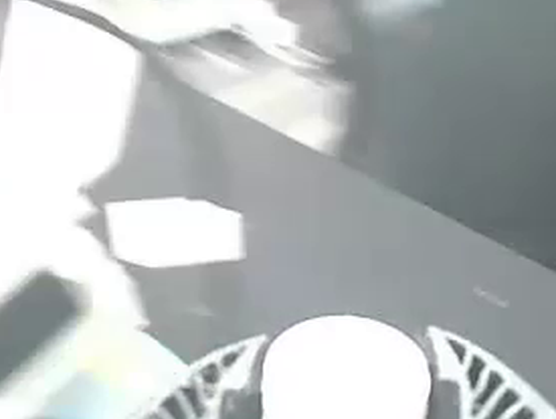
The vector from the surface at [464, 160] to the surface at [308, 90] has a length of 46.9 inches.
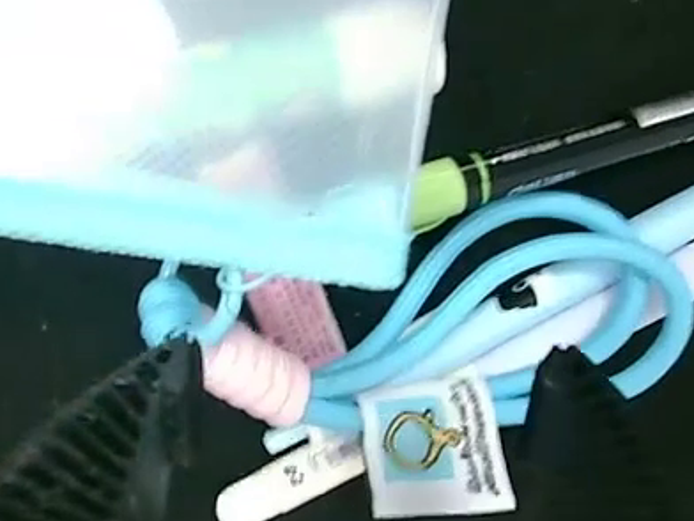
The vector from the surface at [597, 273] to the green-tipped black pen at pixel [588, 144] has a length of 1.2 inches.
